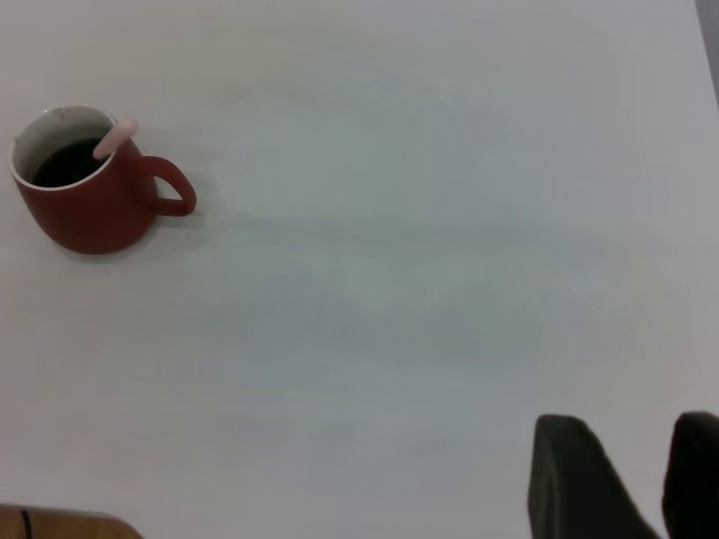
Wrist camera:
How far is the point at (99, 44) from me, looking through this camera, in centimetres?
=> around 69.5 centimetres
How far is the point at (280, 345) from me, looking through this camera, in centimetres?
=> around 53.0 centimetres
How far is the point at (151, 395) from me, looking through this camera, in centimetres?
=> around 50.9 centimetres
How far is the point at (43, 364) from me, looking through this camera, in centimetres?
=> around 52.2 centimetres
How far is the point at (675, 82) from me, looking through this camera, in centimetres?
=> around 67.3 centimetres
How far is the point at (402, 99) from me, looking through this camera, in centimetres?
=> around 66.1 centimetres
